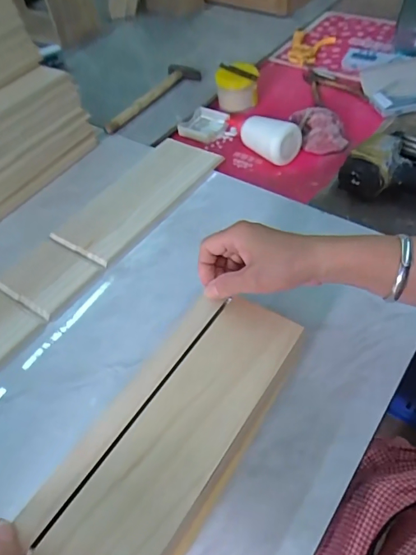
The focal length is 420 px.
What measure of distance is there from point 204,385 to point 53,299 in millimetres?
251

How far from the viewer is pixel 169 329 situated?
19.20 inches

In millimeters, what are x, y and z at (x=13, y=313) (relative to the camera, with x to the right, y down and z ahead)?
(-240, 45, 525)

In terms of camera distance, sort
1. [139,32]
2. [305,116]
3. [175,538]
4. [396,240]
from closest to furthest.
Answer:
[175,538] → [396,240] → [305,116] → [139,32]

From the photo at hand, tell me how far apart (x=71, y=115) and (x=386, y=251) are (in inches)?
22.32

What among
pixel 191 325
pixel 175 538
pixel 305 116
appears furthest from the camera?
pixel 305 116

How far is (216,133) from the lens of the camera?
76.6 cm

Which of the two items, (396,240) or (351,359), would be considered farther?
(351,359)

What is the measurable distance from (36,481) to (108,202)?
0.393 meters

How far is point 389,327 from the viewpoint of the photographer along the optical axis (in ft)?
1.546

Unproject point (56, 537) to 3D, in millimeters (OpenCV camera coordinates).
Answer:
(-109, 188, 307)

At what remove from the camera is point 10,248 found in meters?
0.591

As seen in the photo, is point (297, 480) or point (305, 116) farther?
point (305, 116)

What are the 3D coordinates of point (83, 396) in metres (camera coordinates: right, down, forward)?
(-0.131, 0.125, 0.448)

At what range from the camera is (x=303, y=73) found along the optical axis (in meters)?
0.908

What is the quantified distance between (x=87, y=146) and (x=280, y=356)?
546 millimetres

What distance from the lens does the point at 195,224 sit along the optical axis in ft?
1.978

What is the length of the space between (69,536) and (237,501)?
5.58 inches

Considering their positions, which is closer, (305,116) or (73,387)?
(73,387)

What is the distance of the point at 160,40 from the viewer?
3.613 ft

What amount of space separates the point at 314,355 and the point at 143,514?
0.234 meters

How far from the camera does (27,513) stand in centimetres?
32.5

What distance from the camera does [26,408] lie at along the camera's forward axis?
0.444 m
